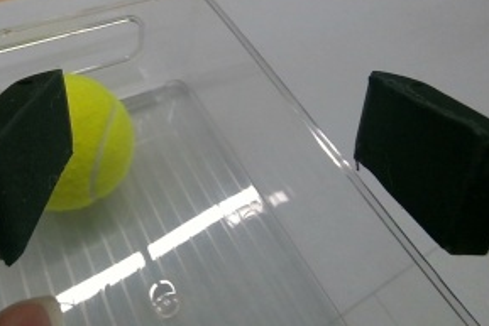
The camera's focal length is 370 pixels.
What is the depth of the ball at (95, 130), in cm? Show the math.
True span ≈ 5.6 cm
Endpoints: (86, 204), (102, 86)
Span in the image = sqrt((102 - 86)^2 + (204 - 86)^2) = 119 px
Distance = focal length * true span / span in the image = 370 * 5.6 / 119 = 17.4 cm
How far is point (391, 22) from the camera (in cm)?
33.5
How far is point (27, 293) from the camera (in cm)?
17.2
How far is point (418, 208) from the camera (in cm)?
8.3
